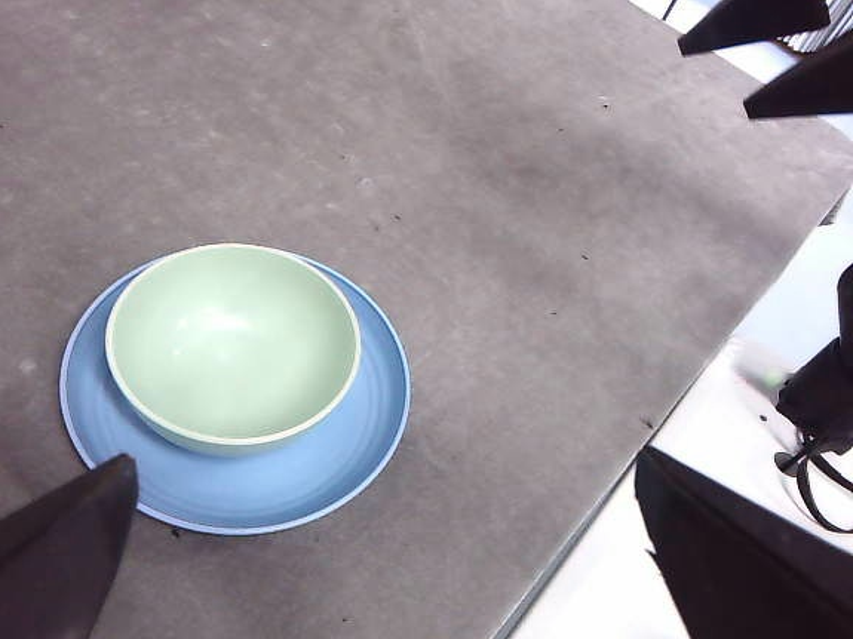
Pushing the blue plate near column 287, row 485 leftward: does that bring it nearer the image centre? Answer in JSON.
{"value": "no"}
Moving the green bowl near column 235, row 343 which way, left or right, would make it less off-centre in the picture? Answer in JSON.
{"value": "right"}
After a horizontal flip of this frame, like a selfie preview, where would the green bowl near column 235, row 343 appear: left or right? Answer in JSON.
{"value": "right"}
